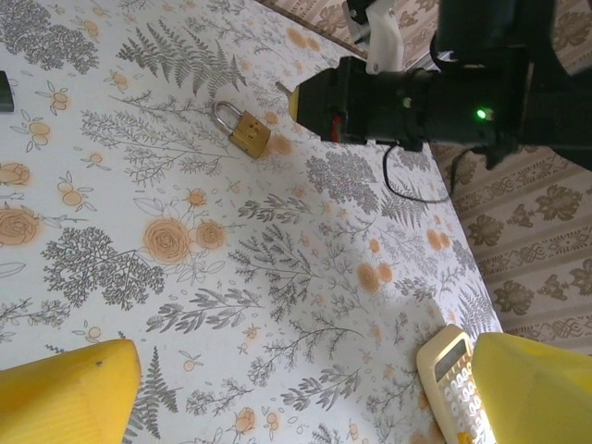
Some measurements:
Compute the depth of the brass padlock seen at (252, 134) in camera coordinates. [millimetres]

407 millimeters

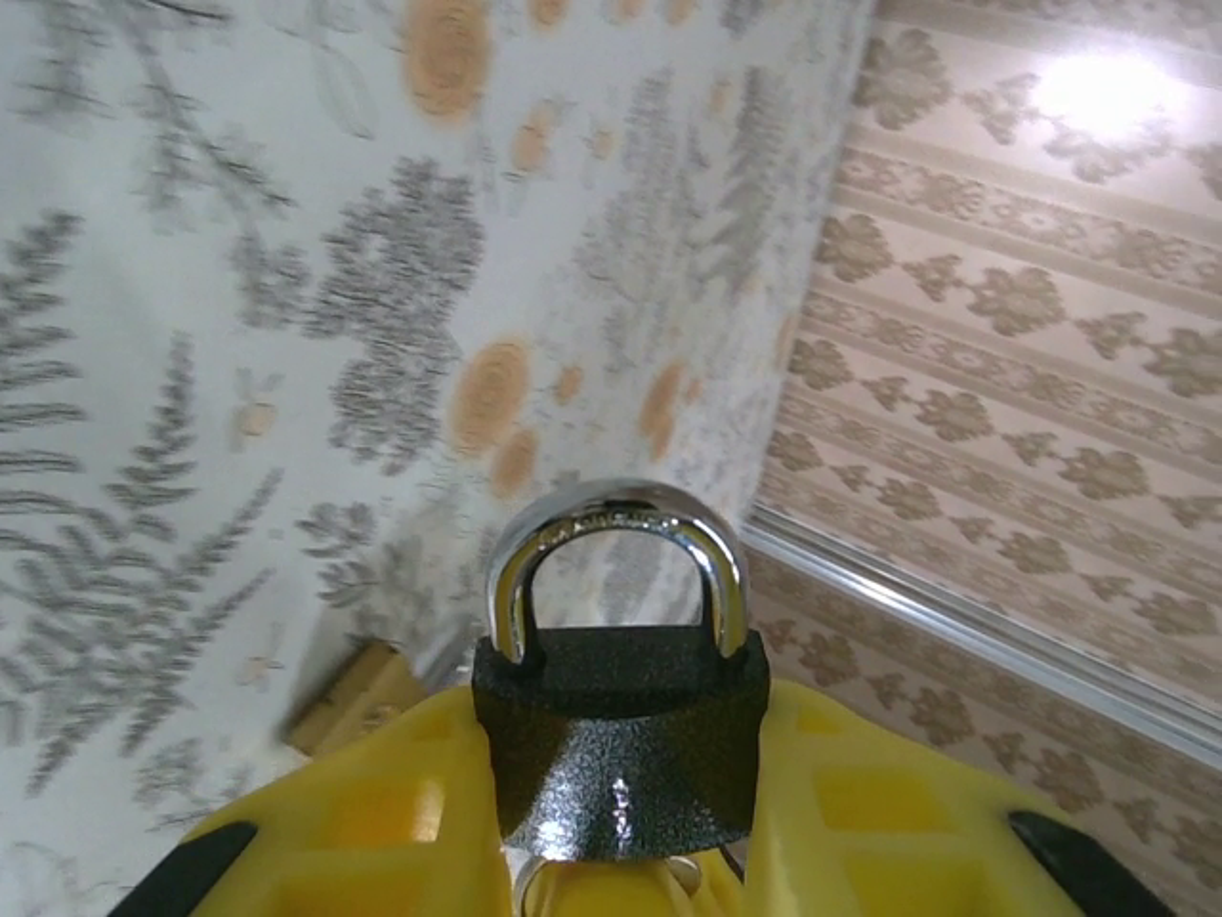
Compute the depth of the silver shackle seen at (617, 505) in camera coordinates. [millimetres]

80 millimeters

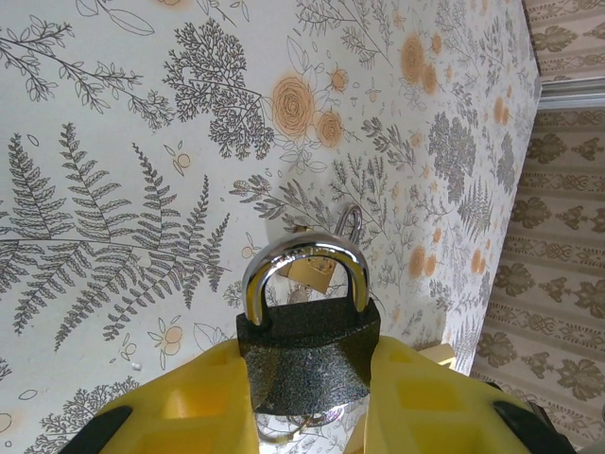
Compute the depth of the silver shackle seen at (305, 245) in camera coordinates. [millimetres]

75 millimeters

